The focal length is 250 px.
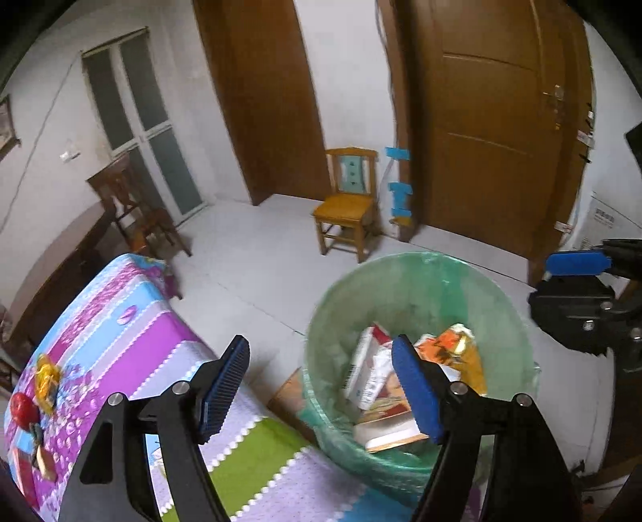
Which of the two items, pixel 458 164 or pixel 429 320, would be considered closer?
pixel 429 320

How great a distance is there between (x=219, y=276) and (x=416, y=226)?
3.814 ft

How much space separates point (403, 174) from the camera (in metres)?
1.008

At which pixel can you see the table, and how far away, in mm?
(120,321), 269 mm

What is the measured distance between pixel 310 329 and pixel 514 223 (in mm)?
1289

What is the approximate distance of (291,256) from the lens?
135.8 cm

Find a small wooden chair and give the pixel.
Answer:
(347, 201)

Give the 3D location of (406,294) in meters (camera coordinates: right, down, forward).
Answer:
(0.115, 0.029, 0.312)

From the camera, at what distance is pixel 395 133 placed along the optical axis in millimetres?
900

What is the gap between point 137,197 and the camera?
57.13 inches

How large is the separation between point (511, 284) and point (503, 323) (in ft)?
3.468

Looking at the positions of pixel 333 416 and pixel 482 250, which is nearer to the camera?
pixel 333 416

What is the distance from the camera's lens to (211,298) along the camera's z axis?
1.242 metres

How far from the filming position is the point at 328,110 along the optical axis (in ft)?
3.267

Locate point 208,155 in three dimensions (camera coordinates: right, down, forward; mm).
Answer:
(-977, -1026, 1819)

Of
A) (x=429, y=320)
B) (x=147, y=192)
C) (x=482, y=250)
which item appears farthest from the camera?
(x=147, y=192)

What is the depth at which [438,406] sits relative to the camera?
0.207 ft

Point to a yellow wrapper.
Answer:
(47, 382)

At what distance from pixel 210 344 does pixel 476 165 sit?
151.1 cm

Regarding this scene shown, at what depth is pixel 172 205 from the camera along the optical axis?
73.81 inches
